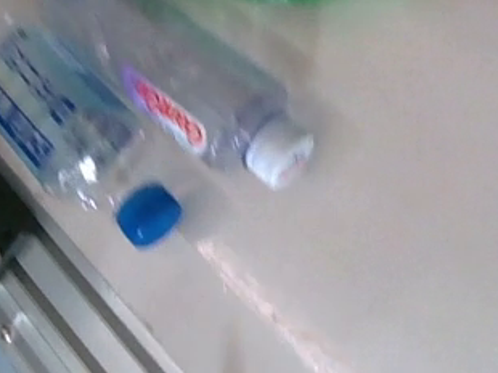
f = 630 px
**If the white cap at <278, 151> is towed to the right on screen, is it being pulled toward the blue cap at <150, 211>?
A. no
B. yes**
A.

**Would a person facing the camera see the white cap at <278, 151> to the left of the blue cap at <150, 211>?
A. yes
B. no**
A.

